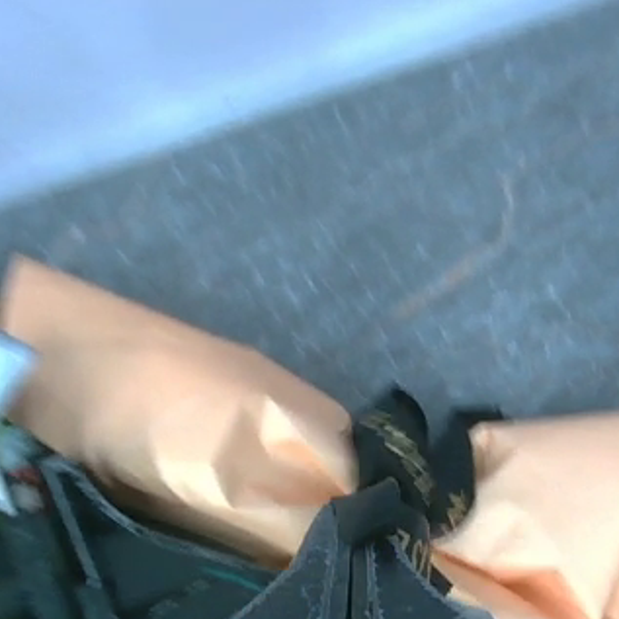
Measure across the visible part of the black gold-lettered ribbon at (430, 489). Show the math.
True size ≈ 5.5 cm
Endpoints: (358, 468), (474, 503)
Apparent size = √((474 - 358)² + (503 - 468)²) = 121 px
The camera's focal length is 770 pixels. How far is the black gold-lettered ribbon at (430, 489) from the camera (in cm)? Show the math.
Distance = focal length × true size / apparent size = 770 × 5.5 / 121 = 35.0 cm
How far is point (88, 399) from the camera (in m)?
0.38
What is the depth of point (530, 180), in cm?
44.9
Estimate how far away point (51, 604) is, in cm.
30.3
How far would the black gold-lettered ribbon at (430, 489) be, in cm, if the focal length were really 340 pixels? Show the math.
Distance = focal length × true size / apparent size = 340 × 5.5 / 121 = 15.5 cm
